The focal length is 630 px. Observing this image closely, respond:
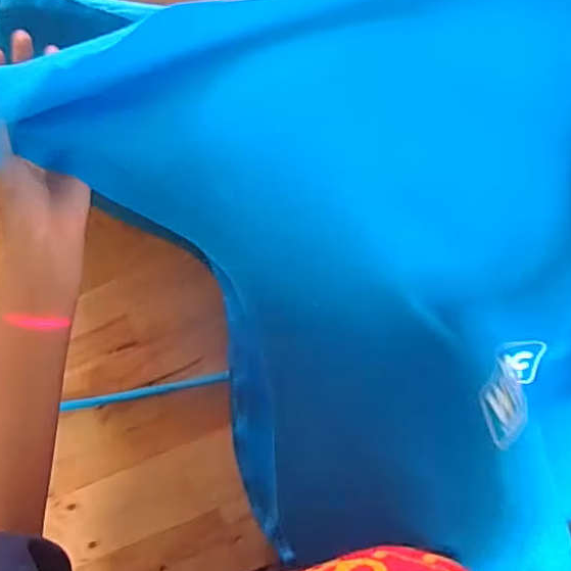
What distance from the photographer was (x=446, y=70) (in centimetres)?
44.3

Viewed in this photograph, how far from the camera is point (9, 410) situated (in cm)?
39.9

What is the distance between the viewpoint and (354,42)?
43.3 cm

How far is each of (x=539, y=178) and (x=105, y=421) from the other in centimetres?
45.5

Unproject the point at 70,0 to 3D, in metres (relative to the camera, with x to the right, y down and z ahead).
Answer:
(-0.209, -0.270, 0.577)

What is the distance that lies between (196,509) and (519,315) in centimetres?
36.8

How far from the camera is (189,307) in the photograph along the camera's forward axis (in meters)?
0.642

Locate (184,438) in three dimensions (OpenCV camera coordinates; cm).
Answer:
(-11.3, 16.4, 65.2)

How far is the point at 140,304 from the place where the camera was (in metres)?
0.639

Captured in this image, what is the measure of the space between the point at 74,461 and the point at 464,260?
43.4 centimetres

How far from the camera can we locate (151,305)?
0.640 meters

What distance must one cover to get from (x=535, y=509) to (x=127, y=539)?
39.4 cm

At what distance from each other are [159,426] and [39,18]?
422 millimetres

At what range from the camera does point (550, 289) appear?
1.752ft

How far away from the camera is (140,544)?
0.649 m

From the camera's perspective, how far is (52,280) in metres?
0.416

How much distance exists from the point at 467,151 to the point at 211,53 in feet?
0.613

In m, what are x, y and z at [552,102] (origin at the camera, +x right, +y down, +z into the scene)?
(0.173, -0.123, 0.465)
